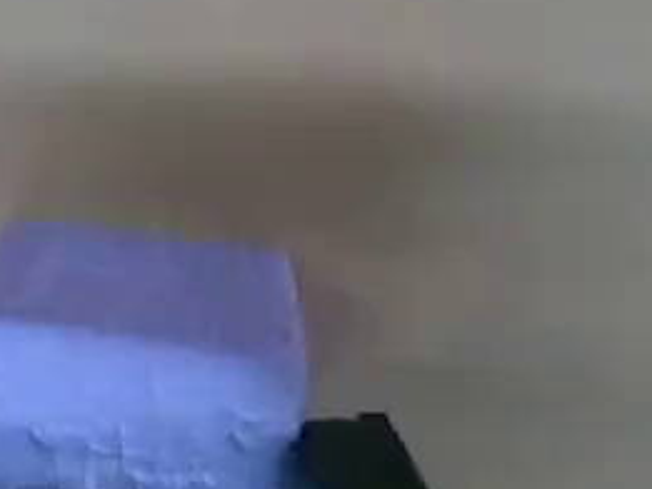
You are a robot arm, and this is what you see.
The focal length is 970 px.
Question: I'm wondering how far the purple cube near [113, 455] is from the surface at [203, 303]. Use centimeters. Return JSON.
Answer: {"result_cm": 3.1}

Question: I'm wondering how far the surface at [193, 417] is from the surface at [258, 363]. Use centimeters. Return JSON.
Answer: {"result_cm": 1.3}

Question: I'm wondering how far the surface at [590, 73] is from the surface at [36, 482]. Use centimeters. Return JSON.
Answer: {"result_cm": 13.2}

